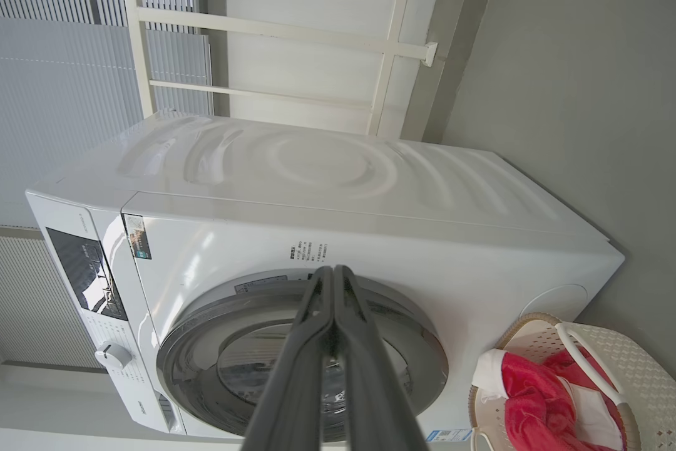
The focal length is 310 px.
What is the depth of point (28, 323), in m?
1.766
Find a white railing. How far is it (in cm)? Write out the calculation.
Location: (308, 33)
Edges: (135, 67), (391, 67)
Apparent size = 391 - 135 = 256 px
Physical size ≈ 89.0 cm
Distance = focal length · physical size / apparent size = 310 · 89.0 / 256 = 107.8 cm
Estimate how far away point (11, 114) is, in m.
1.191
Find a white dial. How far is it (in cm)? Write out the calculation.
Location: (114, 357)
Edges: (100, 345), (124, 366)
Apparent size = √((124 - 100)² + (366 - 345)²) = 32 px
Physical size ≈ 5.6 cm
Distance = focal length · physical size / apparent size = 310 · 5.6 / 32 = 54.2 cm
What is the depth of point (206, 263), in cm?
42.3
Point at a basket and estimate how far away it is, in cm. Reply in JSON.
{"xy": [656, 404], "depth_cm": 31.8}
